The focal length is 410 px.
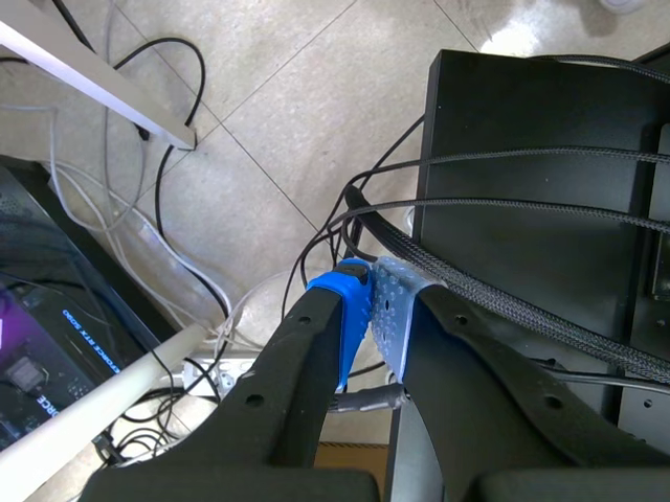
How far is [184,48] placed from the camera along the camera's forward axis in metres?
0.763

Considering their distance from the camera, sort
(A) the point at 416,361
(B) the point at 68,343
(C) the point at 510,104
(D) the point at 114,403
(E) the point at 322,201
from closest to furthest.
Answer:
(A) the point at 416,361
(C) the point at 510,104
(D) the point at 114,403
(B) the point at 68,343
(E) the point at 322,201

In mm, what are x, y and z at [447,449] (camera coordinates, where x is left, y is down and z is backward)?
(-24, 41, -89)

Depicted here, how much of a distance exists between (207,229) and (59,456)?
49.3cm

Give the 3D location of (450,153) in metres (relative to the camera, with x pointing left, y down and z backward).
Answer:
(-0.080, -0.076, -0.293)

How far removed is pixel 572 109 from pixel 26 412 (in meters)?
0.834

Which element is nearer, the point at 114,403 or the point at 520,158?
the point at 520,158

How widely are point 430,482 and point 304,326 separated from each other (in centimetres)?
28.3

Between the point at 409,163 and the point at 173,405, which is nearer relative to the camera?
the point at 409,163

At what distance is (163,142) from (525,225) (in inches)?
27.47

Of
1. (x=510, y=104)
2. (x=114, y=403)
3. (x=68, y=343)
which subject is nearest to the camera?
(x=510, y=104)

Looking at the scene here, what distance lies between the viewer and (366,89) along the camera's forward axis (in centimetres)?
77.3

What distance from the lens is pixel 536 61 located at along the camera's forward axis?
0.288m

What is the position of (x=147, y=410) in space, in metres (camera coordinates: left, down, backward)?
(0.374, 0.296, -0.799)

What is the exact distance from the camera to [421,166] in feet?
0.991

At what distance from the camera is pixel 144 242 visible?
0.793m

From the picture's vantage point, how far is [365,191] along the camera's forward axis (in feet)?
2.610

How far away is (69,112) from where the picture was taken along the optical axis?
2.530 ft

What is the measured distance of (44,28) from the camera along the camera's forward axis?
0.344 metres

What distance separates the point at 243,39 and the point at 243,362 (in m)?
0.608

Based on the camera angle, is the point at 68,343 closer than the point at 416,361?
No

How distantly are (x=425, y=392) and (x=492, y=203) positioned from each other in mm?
180

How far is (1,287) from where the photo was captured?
642 millimetres
